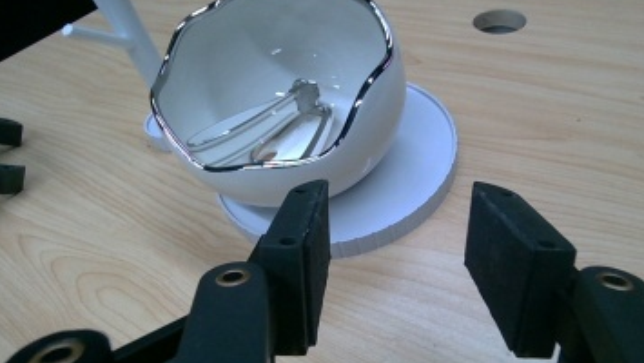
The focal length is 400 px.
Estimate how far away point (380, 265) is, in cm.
22.1
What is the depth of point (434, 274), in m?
0.213
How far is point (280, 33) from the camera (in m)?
0.251
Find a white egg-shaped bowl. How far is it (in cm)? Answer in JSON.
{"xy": [278, 37], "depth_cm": 25.5}
